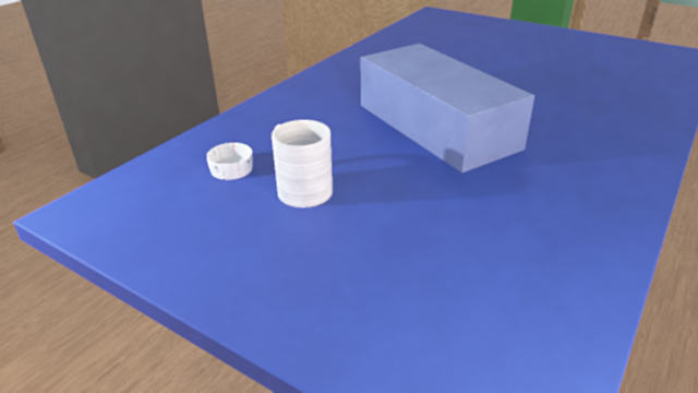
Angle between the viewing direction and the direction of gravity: 56°
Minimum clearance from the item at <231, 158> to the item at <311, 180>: 3.6 centimetres
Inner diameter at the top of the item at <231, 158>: 5.7 centimetres
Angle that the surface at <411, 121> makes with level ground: 90°
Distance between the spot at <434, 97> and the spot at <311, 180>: 21.1 centimetres
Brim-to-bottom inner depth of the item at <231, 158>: 2.1 centimetres
